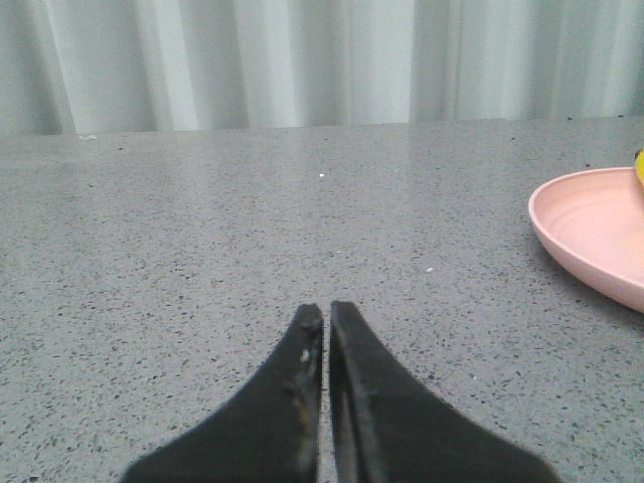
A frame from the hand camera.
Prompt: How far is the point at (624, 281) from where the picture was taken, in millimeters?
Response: 235 mm

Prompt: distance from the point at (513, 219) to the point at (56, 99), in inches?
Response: 24.5 in

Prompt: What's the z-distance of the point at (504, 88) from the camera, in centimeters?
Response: 65.8 cm

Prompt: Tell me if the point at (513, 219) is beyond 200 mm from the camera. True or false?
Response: true

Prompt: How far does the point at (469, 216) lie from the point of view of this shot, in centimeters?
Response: 37.8 cm

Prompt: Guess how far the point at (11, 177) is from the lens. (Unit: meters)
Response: 0.525 m

